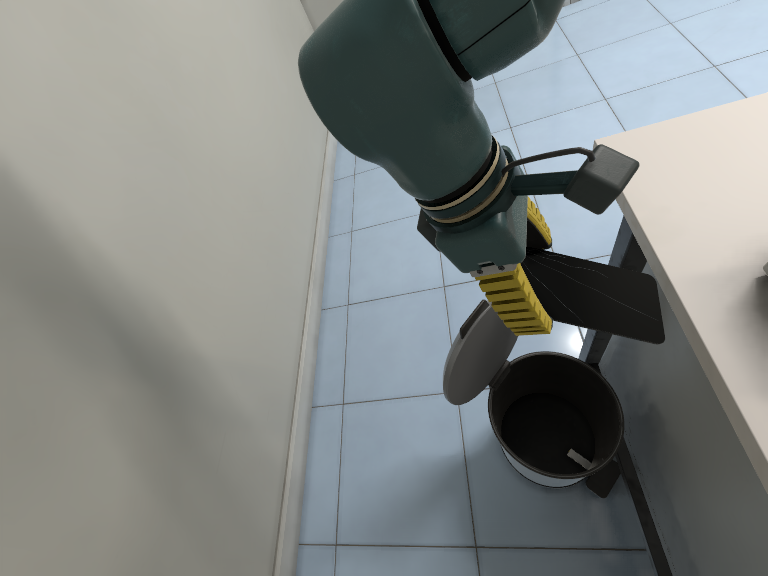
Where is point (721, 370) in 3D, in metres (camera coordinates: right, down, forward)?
(0.309, 0.076, 0.322)

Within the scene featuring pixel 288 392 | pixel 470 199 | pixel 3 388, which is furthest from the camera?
pixel 288 392

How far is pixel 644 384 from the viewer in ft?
2.347

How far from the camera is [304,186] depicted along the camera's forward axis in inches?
62.82

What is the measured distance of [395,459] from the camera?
3.574ft

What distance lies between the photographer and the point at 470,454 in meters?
1.027

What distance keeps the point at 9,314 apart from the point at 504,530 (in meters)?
1.127

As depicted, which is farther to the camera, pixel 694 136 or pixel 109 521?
pixel 109 521

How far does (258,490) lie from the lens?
962mm

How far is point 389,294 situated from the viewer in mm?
1413

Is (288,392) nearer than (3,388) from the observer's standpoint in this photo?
No

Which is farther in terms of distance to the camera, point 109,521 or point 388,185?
point 388,185

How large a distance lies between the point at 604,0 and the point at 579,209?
149.8cm

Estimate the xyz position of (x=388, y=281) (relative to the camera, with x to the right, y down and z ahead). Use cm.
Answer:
(1.9, -2.7, 144.8)

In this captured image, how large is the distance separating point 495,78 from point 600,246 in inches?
47.79

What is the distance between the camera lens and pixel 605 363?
0.955m

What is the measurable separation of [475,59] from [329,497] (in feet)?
4.027

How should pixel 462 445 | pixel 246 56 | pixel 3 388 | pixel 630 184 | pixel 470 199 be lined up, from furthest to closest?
pixel 246 56
pixel 462 445
pixel 3 388
pixel 630 184
pixel 470 199

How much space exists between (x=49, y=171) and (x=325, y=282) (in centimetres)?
101.3

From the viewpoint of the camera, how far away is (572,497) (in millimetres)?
900

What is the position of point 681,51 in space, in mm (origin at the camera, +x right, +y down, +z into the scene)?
(1311, -1042, 1547)

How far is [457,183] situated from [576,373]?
750mm

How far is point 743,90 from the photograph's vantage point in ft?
4.398
